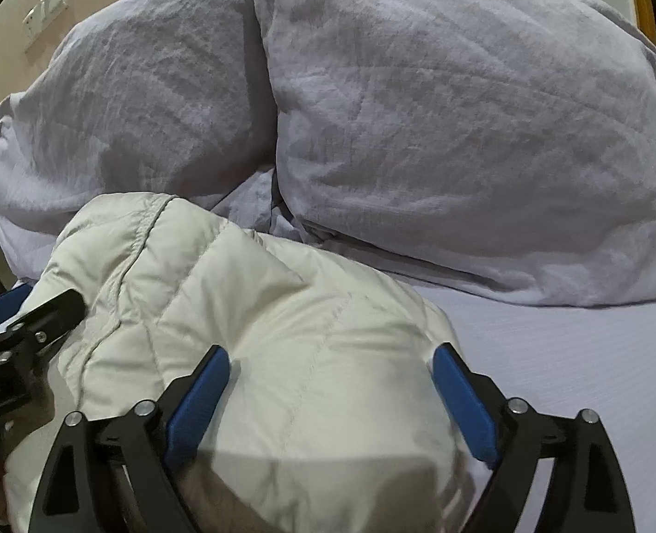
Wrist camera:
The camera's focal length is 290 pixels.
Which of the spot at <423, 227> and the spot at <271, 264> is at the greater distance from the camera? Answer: I'd go with the spot at <423, 227>.
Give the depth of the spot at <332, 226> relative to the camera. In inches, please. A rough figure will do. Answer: 9 inches, roughly.
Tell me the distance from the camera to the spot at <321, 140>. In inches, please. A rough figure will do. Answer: Depth: 7 inches.
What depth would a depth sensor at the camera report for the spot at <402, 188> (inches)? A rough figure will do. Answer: Depth: 7 inches.
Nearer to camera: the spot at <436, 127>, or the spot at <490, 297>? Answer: Should be the spot at <436, 127>.
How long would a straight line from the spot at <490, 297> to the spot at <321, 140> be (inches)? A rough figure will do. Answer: Around 7 inches, point to point.
